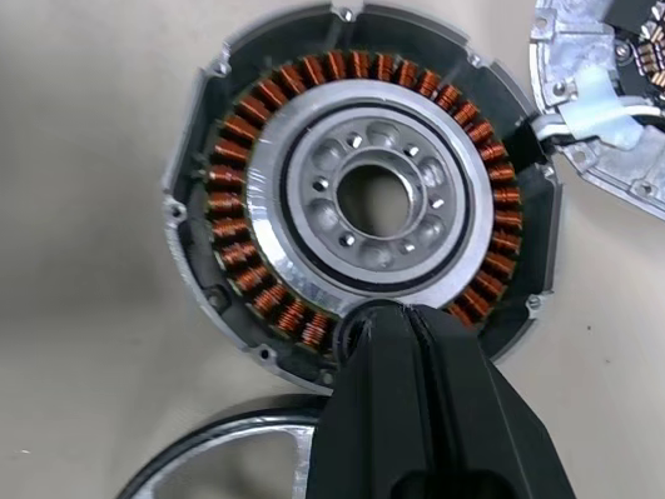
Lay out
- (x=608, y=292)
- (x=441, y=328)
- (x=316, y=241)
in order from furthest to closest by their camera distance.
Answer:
1. (x=608, y=292)
2. (x=316, y=241)
3. (x=441, y=328)

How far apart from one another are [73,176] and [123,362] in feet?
0.151

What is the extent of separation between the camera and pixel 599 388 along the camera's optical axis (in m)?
0.138

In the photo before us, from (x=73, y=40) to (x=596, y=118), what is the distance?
13.0cm

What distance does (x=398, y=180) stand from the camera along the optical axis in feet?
0.398

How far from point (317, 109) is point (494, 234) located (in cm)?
5.1

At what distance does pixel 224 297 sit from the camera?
10.1cm

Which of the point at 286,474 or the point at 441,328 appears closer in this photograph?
the point at 441,328

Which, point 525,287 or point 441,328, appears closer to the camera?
point 441,328

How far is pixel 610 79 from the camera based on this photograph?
11.5cm

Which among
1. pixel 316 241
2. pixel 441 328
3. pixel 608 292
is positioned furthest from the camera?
pixel 608 292

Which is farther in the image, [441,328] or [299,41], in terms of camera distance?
[299,41]

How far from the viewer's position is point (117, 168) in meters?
0.123

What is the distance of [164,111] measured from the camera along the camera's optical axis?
0.129 meters

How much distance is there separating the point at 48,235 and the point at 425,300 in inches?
3.48

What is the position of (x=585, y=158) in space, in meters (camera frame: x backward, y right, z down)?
(-0.115, 0.060, -0.022)

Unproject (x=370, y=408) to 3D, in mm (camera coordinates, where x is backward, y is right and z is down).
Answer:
(-60, 5, 20)

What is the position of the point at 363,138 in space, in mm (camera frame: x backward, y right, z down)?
(-114, 7, -25)

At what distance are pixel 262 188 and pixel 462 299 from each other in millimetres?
52

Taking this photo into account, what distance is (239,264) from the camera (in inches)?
4.12

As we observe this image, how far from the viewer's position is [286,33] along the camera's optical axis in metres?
0.114

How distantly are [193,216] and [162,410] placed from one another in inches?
1.85

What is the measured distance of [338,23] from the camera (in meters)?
0.117
